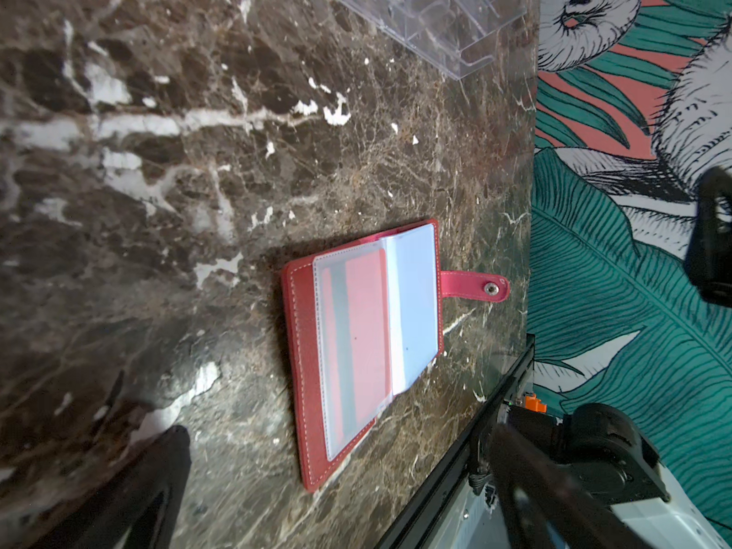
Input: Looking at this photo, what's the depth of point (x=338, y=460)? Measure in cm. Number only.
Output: 16.1
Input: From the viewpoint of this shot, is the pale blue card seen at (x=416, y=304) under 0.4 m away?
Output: yes
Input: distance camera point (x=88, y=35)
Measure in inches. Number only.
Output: 2.8
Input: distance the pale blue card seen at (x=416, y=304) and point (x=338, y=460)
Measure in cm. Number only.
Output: 10.1
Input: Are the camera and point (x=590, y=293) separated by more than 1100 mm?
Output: no
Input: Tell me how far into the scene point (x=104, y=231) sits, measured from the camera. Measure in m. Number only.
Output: 0.078
